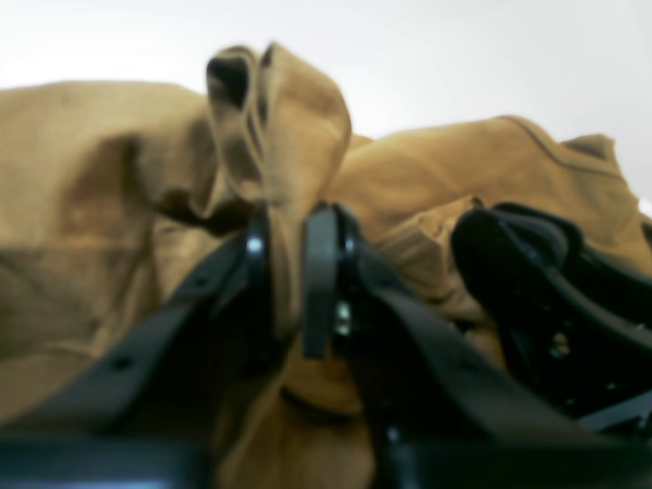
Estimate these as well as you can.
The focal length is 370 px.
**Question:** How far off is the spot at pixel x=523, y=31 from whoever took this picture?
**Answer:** 9.0 in

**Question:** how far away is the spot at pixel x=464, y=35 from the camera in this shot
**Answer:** 8.6 in

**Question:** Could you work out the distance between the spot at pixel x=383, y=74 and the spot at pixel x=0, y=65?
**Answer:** 7.2 in

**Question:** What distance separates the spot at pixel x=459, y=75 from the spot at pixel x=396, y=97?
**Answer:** 1.6 in

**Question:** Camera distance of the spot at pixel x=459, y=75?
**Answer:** 8.4 in

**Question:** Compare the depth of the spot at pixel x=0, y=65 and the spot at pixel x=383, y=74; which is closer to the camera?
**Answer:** the spot at pixel x=0, y=65

